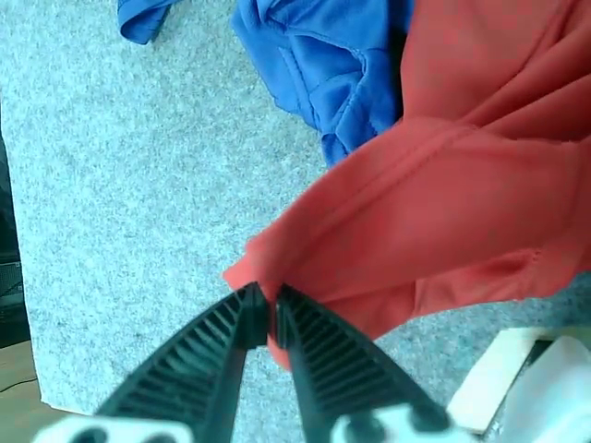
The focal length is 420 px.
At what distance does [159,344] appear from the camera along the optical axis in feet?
1.080

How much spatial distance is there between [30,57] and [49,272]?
20.2 centimetres

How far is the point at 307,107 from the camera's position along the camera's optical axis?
23.1 cm

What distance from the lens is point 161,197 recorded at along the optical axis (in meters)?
0.315

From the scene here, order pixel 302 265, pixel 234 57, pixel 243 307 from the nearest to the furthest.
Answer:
pixel 243 307 < pixel 302 265 < pixel 234 57

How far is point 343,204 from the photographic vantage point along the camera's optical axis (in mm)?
141

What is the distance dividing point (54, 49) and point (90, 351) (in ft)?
0.885

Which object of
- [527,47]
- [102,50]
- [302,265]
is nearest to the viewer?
[302,265]

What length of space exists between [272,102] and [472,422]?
21.5 centimetres

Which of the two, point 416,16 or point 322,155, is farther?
point 322,155

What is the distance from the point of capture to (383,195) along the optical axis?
0.141 metres

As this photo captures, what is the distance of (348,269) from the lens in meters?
0.145

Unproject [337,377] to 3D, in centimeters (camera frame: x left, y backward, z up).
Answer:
(-1.0, -9.0, -3.3)

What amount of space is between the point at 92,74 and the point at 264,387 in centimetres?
28.2

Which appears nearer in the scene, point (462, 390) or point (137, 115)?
point (462, 390)

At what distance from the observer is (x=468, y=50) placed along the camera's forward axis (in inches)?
6.96

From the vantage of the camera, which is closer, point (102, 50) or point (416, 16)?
point (416, 16)

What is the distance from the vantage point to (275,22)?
198mm

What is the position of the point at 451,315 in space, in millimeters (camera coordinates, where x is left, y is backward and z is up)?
(-82, -217, -48)

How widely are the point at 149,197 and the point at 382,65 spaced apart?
20.5 centimetres

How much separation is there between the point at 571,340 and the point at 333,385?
0.154m

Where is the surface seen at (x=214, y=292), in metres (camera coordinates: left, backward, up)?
(0.056, -0.297, -0.050)

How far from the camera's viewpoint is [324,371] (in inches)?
3.63
